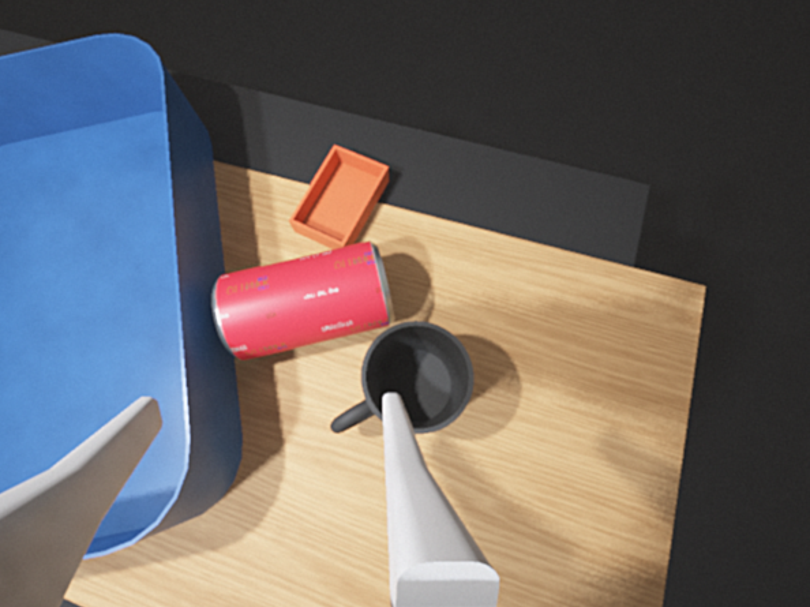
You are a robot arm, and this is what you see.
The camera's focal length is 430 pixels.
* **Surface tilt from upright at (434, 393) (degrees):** 90
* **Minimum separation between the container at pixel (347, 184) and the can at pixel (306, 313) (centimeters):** 1
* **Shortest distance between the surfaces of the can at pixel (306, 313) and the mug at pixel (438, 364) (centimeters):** 1
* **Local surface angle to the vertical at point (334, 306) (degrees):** 57
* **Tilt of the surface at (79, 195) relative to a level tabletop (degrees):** 0
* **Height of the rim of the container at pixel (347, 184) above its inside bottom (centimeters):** 2
